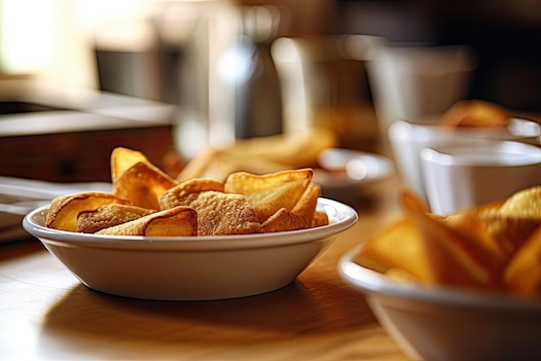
The distance from the camera to the pile of chips at pixel column 189, row 203 is 734 mm.
The distance from the camera to the white ceramic bowl at pixel column 189, row 257 is 706 mm.
The distance from the camera to the fried potato chip at pixel column 453, row 249 is 573 mm.
The distance from the camera to the spot at column 191, row 245 is 697 mm.
The distance from the camera to the spot at column 285, row 297 is 742 mm.
The distance from the camera to the spot at column 488, row 154 is 980 mm.
